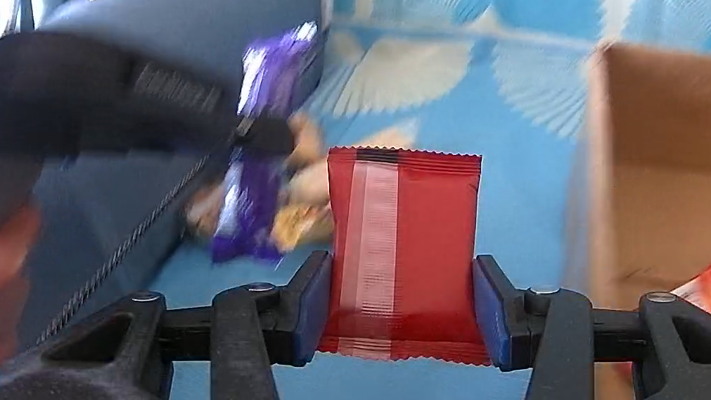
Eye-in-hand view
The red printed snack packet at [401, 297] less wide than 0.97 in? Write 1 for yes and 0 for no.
0
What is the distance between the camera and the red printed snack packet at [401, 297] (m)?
Roughly 0.126 m.
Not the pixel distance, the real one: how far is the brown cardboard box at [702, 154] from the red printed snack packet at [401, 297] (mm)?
Just about 367 mm.
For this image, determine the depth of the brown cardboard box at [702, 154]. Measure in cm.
Close to 39.1 cm.
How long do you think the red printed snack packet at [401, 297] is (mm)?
Estimated 55 mm.
